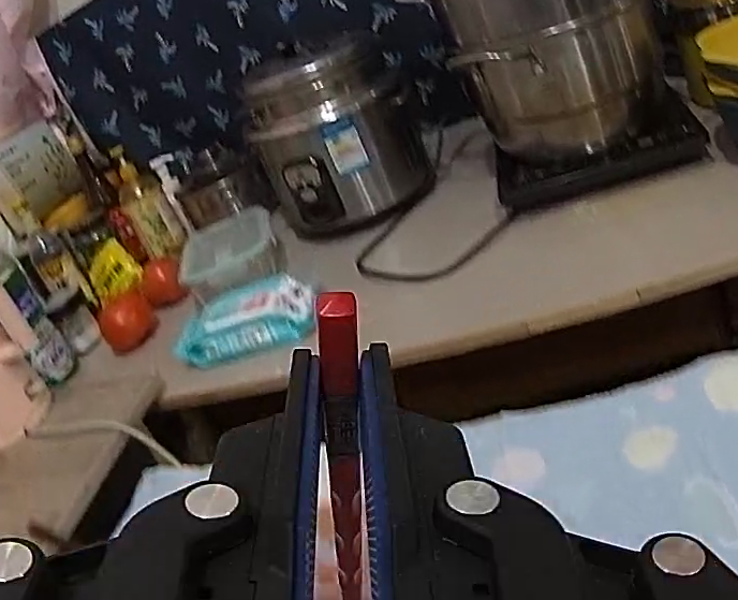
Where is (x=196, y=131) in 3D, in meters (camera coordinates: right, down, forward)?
(-0.346, -0.334, 1.275)

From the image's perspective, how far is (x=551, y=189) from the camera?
0.792 meters

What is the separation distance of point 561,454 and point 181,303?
2.241 ft

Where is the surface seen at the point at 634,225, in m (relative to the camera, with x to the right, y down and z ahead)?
(0.298, -0.076, 0.701)

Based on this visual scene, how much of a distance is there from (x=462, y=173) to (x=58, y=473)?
2.351ft

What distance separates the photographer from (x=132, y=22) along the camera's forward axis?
1.131 metres

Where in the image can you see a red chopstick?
(345, 558)

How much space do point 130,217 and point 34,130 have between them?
1.053 feet

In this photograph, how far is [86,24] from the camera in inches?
45.08

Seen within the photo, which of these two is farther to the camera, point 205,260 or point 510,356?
point 205,260

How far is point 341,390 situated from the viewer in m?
0.110

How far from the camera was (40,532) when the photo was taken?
585 millimetres

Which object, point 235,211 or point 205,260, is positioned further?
point 235,211

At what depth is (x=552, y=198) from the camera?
800 millimetres

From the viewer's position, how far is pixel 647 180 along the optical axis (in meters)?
0.766

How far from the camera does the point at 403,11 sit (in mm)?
1055

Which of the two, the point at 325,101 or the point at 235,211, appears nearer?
the point at 325,101

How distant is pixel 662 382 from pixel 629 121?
1.241 feet
